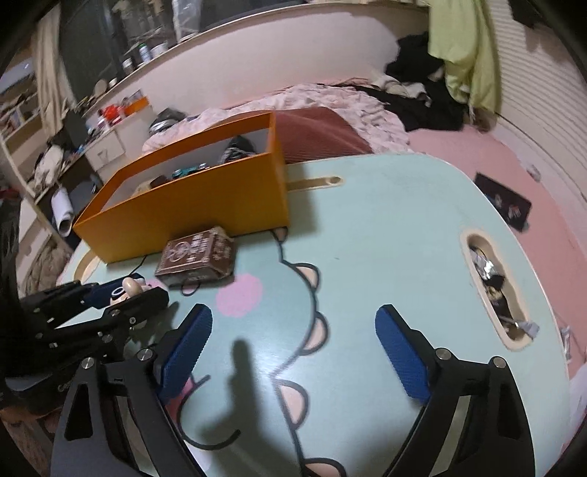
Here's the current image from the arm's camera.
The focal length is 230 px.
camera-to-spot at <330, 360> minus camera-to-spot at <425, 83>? -61.1 cm.
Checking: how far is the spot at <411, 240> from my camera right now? 14.9 cm.
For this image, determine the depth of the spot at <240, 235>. 19.0 cm.
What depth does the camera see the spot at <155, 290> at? 13.9 cm.
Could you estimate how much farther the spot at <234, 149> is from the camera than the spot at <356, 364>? 9.6 cm.
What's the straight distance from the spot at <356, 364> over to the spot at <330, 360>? 1.4 cm.
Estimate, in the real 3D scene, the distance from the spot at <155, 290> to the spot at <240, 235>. 8.5 cm.
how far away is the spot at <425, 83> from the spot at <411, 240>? 110.8 cm.
